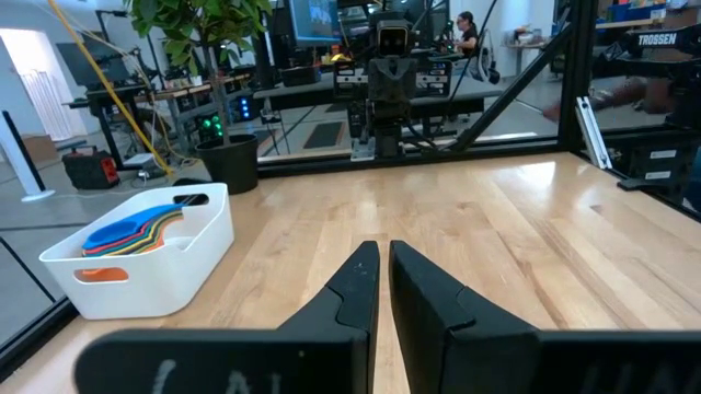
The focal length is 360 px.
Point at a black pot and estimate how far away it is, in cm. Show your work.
Position in the image: (230, 160)
Endpoints: (208, 170), (257, 159)
Span in pixels = sqrt((257 - 208)^2 + (170 - 159)^2) = 50 px
True span ≈ 9.6 cm
Distance from the camera = focal length * true span / span in pixels = 360 * 9.6 / 50 = 69.1 cm
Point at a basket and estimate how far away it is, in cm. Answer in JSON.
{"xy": [167, 273], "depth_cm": 36.1}
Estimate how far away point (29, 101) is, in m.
4.52
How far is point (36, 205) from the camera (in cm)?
378.2
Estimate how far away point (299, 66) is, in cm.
121.0
